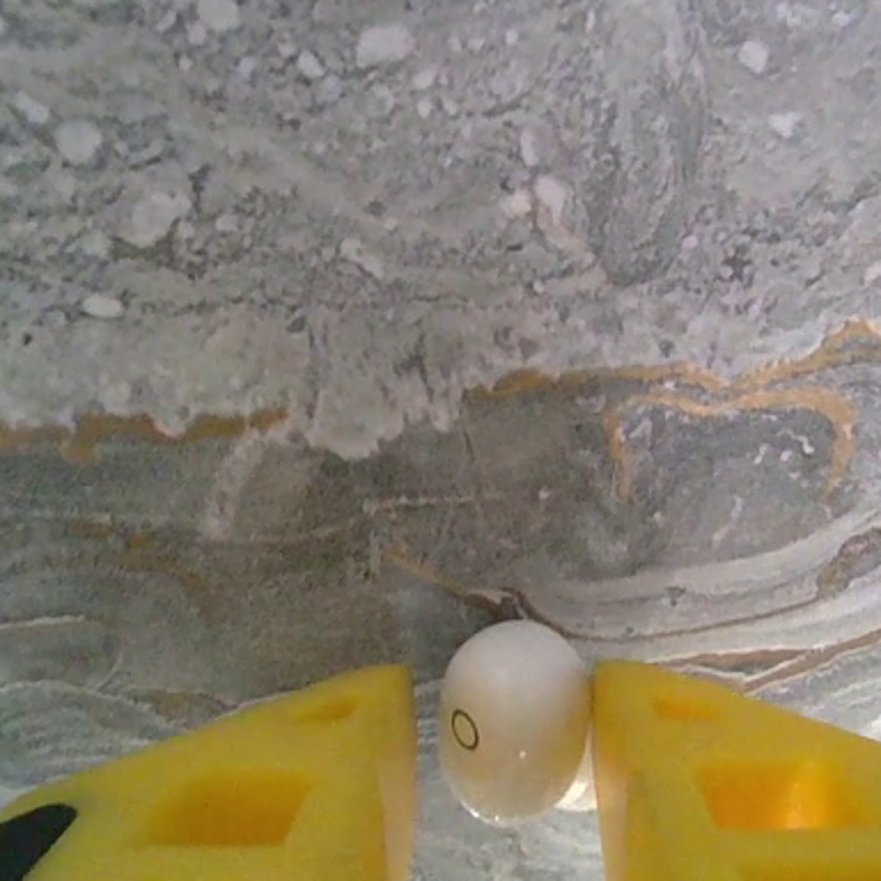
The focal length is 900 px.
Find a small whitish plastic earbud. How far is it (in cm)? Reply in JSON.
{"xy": [517, 691], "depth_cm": 9.0}
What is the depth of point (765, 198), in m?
0.08
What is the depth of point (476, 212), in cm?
7.8
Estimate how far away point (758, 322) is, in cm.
8.8
